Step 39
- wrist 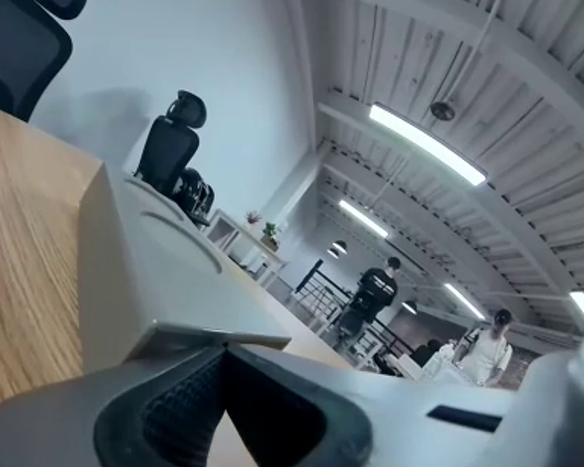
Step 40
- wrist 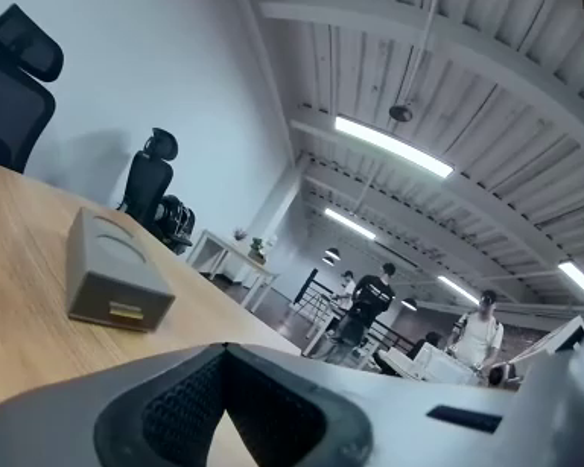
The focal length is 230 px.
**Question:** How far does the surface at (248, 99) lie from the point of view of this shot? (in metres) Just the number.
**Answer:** 2.34

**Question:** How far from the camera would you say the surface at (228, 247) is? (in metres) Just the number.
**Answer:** 2.63

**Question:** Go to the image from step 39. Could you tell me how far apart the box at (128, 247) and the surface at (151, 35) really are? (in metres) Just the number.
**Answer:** 1.52

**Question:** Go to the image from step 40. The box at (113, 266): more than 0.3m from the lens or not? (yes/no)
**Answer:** no

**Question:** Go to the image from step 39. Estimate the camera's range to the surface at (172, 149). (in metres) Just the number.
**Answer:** 1.09

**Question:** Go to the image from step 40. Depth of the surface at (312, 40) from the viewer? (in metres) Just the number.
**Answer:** 2.08

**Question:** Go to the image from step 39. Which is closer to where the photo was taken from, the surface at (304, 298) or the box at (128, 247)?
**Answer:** box at (128, 247)

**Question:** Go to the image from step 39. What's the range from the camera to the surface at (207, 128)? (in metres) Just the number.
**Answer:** 1.76

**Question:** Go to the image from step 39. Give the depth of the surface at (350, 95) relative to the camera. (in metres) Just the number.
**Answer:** 2.93

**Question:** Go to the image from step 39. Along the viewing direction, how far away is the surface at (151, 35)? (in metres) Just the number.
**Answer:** 0.88

